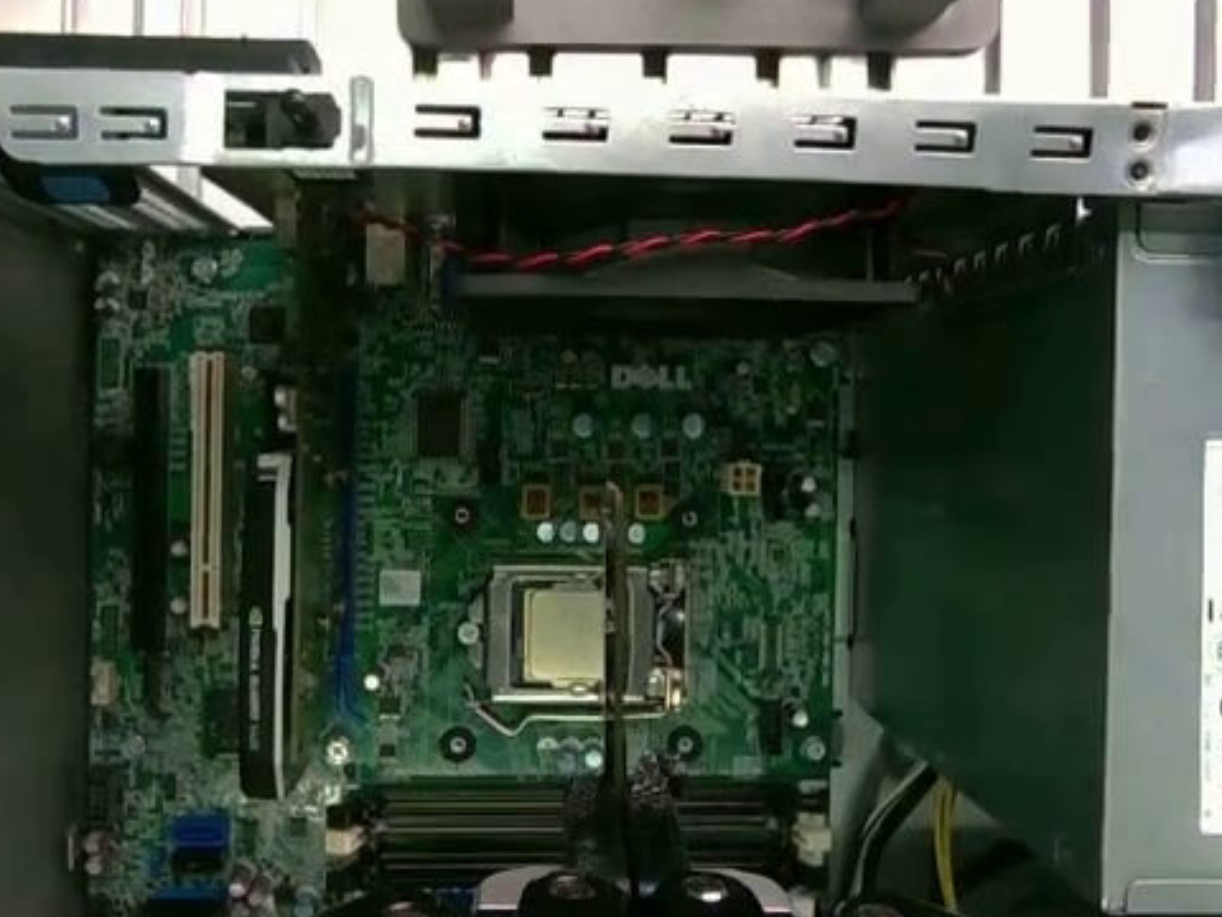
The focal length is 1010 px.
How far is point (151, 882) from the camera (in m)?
0.322
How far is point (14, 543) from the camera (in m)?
0.280
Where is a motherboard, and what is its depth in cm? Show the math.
Position in the image: (350, 523)
Edges: (93, 602), (833, 628)
Size in pixels = sqrt((833 - 93)^2 + (628 - 602)^2) = 740 px
Real size ≈ 24.3 cm
Distance = focal length * real size / size in pixels = 1010 * 24.3 / 740 = 33.2 cm
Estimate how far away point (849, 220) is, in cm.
18.8
